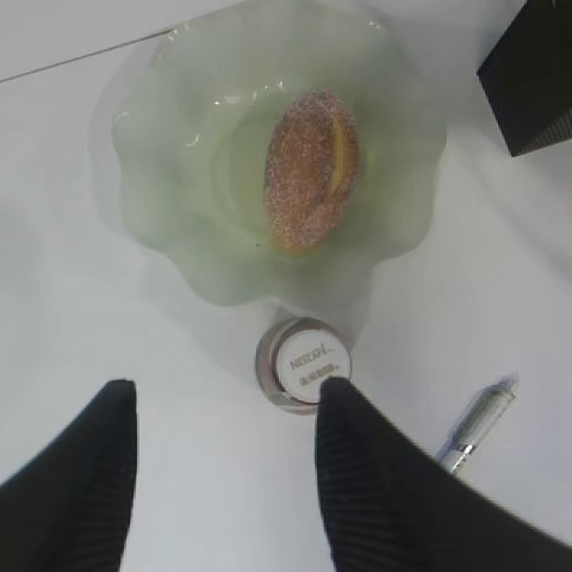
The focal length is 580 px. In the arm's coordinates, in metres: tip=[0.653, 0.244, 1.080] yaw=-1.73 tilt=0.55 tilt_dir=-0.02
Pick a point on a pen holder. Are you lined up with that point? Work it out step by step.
Pen holder: at (539, 70)
Where the gripper would land: (254, 386)
Gap right in the image: about 0.176 m
Gap up in the image: about 0.193 m
Image right, in the arm's axes = (cos(yaw), sin(yaw)) = (cos(-1.73), sin(-1.73)) = (-0.159, -0.987)
Image up, in the arm's axes = (-sin(yaw), cos(yaw)) = (0.987, -0.159)
Move = gap right * image right + gap up * image up = 0.176 * (-0.159, -0.987) + 0.193 * (0.987, -0.159) = (0.163, -0.204) m
Goal = tip + move = (0.653, 0.244) + (0.163, -0.204) = (0.816, 0.040) m
Distance to move = sqrt(0.163^2 + (-0.204)^2) = 0.261 m
Lined up (within 0.02 m)? 0.261 >= 0.02, so no
